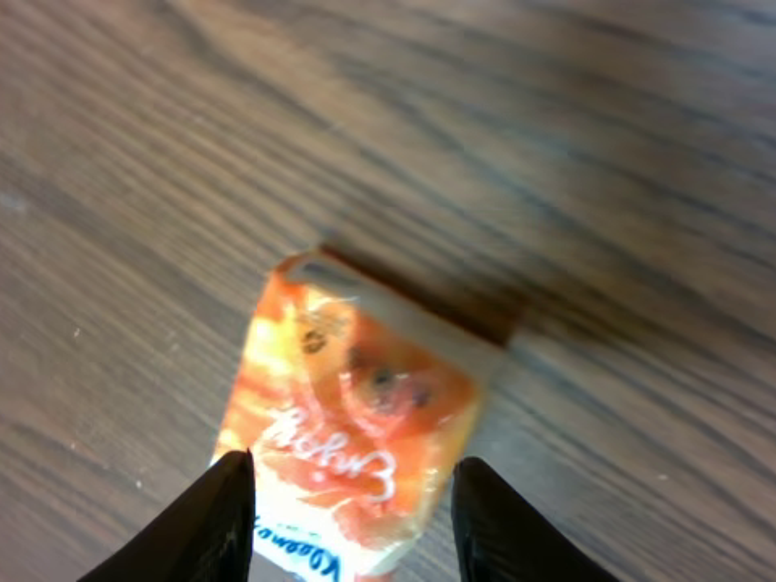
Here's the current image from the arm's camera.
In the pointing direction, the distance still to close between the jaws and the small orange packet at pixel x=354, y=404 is 2.0cm.
